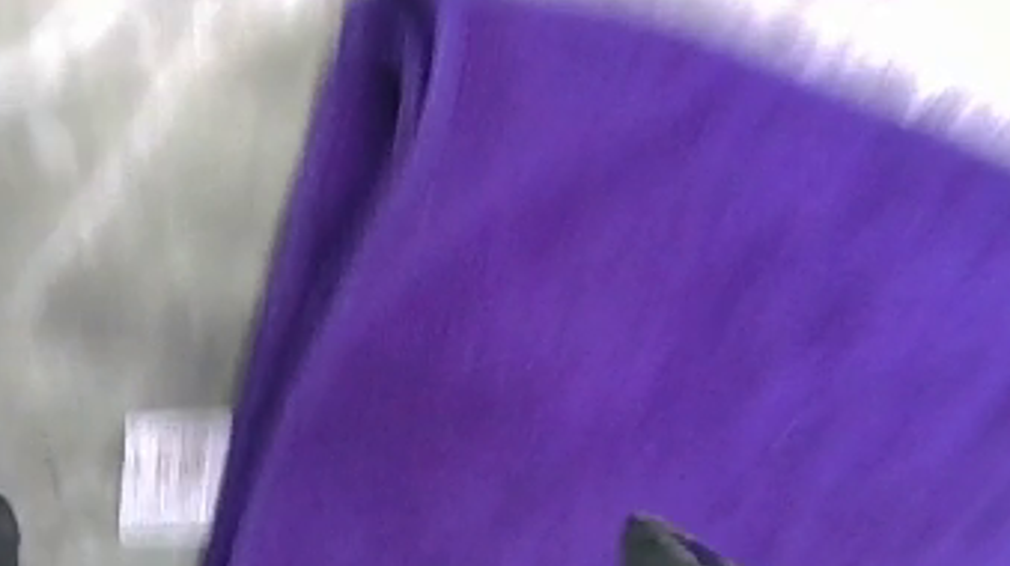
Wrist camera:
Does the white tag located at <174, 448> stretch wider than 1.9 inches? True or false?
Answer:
False.
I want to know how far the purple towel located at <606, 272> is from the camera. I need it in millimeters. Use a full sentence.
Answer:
The camera sees the purple towel located at <606, 272> at a depth of 244 millimeters.
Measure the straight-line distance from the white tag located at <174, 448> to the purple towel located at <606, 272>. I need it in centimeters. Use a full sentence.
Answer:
The distance separating the white tag located at <174, 448> and the purple towel located at <606, 272> is roughly 9.6 centimeters.
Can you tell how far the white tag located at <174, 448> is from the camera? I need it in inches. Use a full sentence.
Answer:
From where the picture was taken, the white tag located at <174, 448> is about 8.9 inches away.
